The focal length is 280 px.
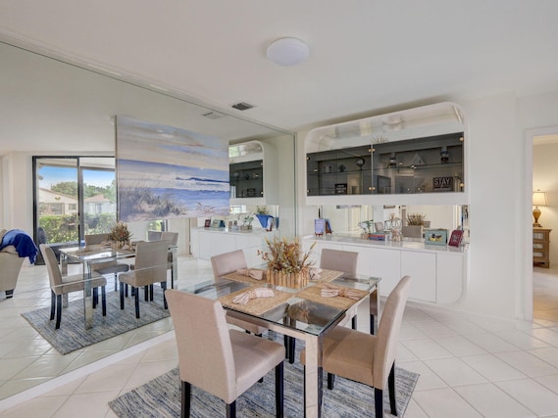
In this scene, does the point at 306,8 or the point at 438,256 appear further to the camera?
the point at 438,256

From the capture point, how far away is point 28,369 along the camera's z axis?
216cm

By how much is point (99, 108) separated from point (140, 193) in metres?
0.85

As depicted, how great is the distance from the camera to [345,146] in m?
3.93

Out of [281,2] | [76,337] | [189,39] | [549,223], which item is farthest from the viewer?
[549,223]

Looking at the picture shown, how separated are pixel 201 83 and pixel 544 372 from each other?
152 inches

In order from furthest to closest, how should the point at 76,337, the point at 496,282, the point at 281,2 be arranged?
the point at 496,282, the point at 76,337, the point at 281,2

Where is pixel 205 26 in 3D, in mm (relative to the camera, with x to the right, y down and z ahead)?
(-485, -1205, 1844)

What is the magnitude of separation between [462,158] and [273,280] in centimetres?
252

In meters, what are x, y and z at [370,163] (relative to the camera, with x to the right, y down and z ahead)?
(1.22, -0.60, 3.69)

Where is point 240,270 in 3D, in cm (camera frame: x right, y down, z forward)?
(-35, 56, 255)

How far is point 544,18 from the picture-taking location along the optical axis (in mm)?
1736

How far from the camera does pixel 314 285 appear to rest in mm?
2190

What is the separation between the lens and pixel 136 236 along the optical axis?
284cm

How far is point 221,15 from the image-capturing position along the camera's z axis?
173 centimetres

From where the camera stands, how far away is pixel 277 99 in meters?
3.13

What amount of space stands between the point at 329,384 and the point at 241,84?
8.99 ft

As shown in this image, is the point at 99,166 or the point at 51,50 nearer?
the point at 51,50

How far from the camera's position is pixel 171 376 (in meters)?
2.28

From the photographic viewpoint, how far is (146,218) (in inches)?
112

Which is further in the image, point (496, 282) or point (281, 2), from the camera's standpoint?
point (496, 282)

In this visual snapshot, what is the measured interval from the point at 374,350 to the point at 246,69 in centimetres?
238

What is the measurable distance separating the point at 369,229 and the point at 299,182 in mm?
1388
